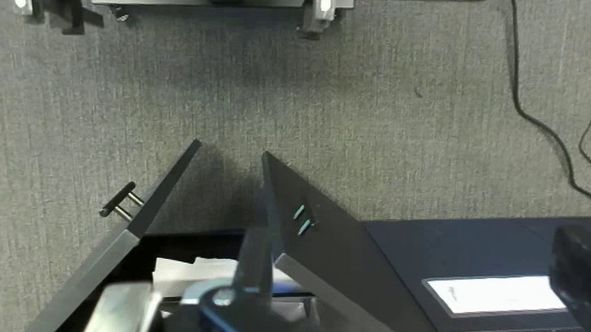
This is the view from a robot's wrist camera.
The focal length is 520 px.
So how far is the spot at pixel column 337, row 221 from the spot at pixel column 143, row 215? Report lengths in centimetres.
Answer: approx. 51.3 centimetres
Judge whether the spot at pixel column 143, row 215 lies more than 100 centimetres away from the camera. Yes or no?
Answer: no
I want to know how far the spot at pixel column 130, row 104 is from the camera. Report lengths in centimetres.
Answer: approx. 131.9 centimetres
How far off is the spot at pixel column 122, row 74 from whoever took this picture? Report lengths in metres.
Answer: approx. 1.305 metres
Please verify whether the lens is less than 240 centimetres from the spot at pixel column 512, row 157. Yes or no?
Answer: yes
